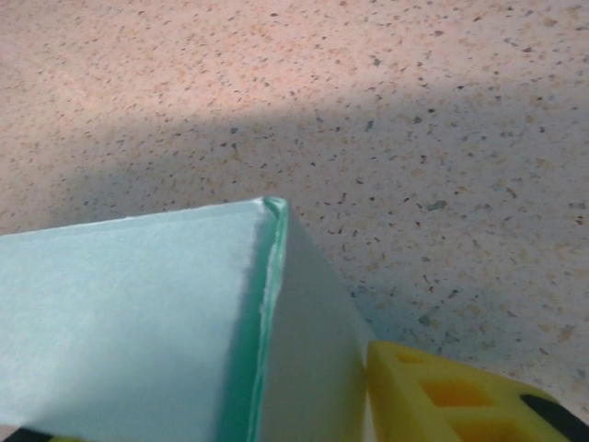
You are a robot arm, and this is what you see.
Judging by the wrist camera, the tool tip reaches alignment with the paper box at (197, 324) by moving up.
